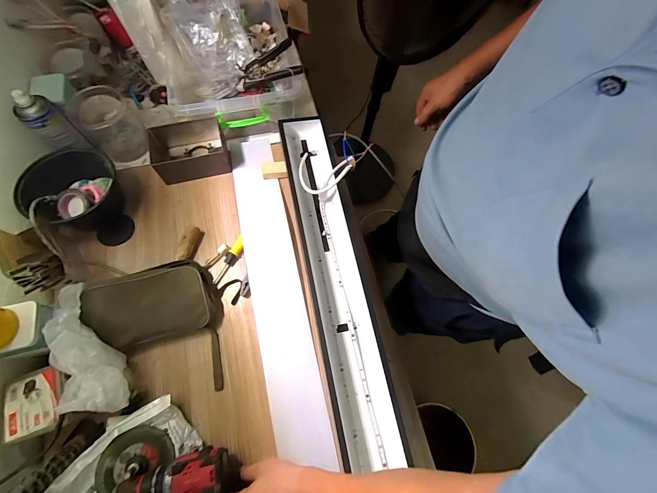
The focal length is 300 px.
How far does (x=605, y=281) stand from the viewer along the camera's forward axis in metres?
0.173

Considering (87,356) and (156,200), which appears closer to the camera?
(87,356)

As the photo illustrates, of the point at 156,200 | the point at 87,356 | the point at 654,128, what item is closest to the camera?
the point at 654,128

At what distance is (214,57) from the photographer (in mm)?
733

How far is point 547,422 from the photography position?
103.1 cm

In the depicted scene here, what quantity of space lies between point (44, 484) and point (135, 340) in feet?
0.657

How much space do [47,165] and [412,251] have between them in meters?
0.716

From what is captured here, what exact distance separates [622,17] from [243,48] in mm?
769

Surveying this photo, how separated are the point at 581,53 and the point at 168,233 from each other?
2.132 feet

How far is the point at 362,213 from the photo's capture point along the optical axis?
4.848 feet

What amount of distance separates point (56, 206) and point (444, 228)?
0.697m

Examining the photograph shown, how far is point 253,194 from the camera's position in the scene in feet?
2.203

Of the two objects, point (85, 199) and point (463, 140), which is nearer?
point (463, 140)

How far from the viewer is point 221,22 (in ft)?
2.292

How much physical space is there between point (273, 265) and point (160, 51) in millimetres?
586

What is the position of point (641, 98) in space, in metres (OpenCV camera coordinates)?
(0.166, -0.078, 0.158)

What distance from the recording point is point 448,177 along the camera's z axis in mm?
323

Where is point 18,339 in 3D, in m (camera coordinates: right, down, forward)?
(-0.429, 0.129, 0.414)

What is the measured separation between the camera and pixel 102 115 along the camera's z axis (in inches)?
26.95

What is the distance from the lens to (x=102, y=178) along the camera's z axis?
607mm

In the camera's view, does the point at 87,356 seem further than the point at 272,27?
No

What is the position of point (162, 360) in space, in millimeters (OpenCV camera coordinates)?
(-291, 199, 525)

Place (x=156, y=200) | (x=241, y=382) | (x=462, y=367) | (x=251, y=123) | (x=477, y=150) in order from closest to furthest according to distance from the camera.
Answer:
(x=477, y=150)
(x=241, y=382)
(x=156, y=200)
(x=251, y=123)
(x=462, y=367)
